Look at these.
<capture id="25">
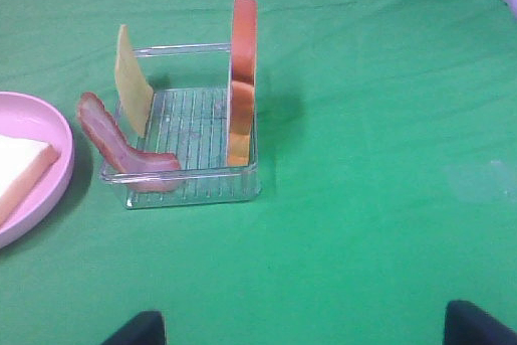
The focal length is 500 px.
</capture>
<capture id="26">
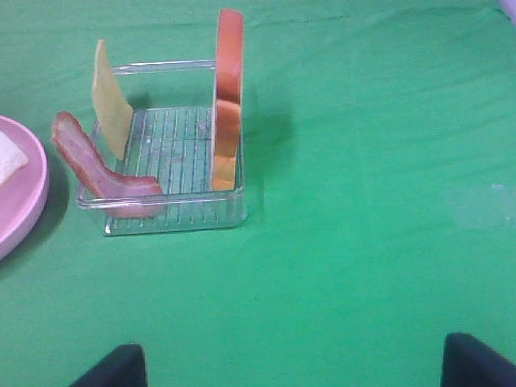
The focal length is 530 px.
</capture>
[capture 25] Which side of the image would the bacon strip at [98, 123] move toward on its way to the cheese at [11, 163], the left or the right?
Left
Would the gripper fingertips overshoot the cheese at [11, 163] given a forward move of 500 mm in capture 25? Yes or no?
Yes
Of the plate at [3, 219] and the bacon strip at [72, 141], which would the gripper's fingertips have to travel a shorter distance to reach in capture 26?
The bacon strip
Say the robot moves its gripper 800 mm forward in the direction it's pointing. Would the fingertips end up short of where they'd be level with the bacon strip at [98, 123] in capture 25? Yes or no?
No
